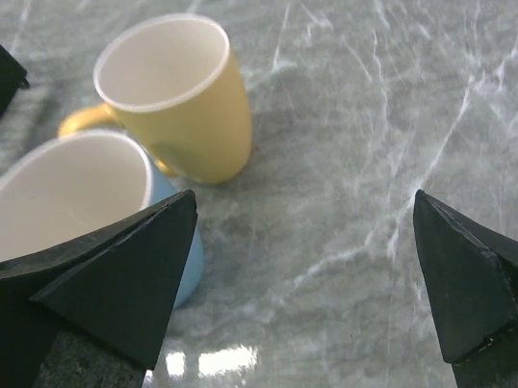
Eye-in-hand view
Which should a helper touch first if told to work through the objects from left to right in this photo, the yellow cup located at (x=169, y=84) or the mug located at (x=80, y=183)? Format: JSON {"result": "the mug"}
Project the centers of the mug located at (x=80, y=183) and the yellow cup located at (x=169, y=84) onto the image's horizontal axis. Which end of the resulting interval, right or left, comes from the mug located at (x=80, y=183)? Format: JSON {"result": "left"}
